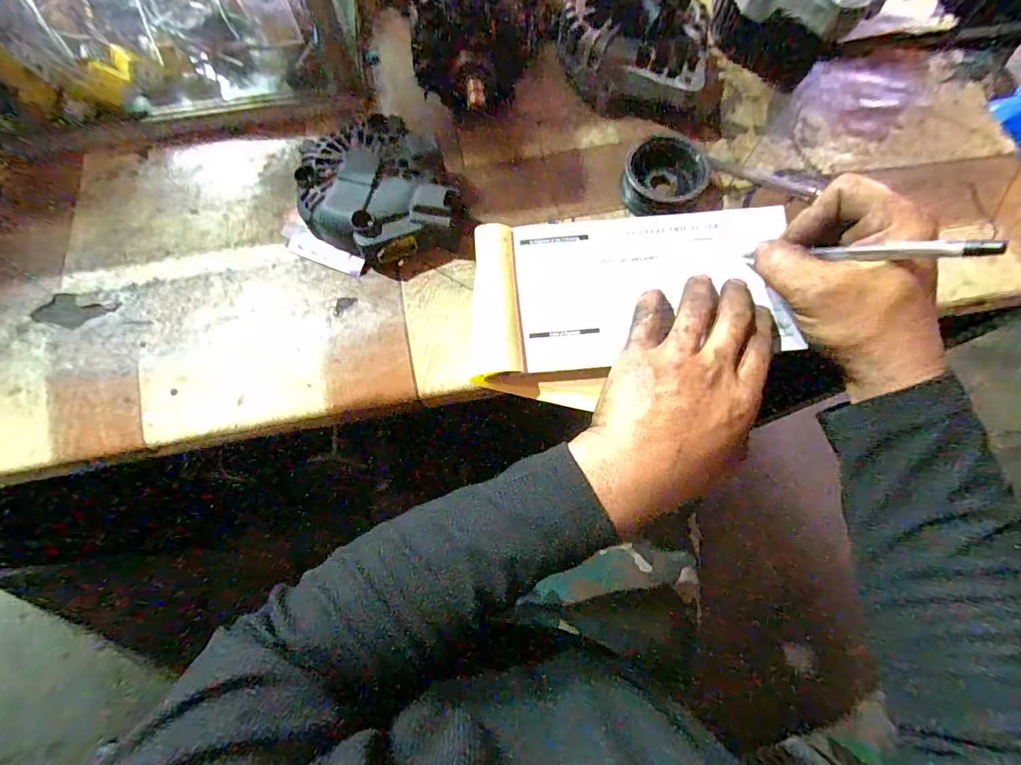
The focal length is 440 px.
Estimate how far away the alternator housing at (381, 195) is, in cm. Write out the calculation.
Opposite edges: (333, 132), (397, 277)
Physical size across the view ≈ 12.1 cm
Size in pixels = √((397 - 333)² + (277 - 132)²) = 158 px
Depth = focal length · physical size / size in pixels = 440 · 12.1 / 158 = 33.7 cm
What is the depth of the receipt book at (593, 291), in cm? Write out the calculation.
Opposite edges: (468, 366), (808, 345)
Physical size across the view ≈ 24.6 cm
Size in pixels = √((808 - 468)² + (366 - 345)²) = 341 px
Depth = focal length · physical size / size in pixels = 440 · 24.6 / 341 = 31.7 cm
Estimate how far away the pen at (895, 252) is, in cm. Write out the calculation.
Opposite edges: (811, 255), (1007, 247)
Physical size across the view ≈ 11.6 cm
Size in pixels = √((1007 - 811)² + (255 - 247)²) = 196 px
Depth = focal length · physical size / size in pixels = 440 · 11.6 / 196 = 26.0 cm
